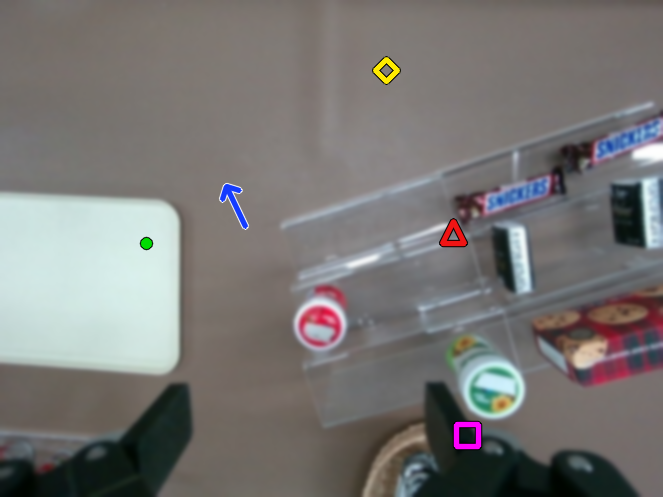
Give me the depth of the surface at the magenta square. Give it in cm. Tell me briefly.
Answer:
About 11 centimetres from the camera.
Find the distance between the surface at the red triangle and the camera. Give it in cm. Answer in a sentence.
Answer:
The surface at the red triangle sits about 55 centimetres away.
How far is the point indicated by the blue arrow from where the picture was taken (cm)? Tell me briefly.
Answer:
Looks like 57 centimetres.
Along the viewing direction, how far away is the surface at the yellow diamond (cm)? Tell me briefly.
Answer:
Roughly 54 centimetres.
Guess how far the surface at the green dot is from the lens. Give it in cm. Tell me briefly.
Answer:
Depth: 59 centimetres.
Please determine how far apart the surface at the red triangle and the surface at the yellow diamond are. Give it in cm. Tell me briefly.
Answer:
Around 23 centimetres, point to point.
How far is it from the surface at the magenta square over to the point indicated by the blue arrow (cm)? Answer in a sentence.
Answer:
They're about 52 centimetres apart.
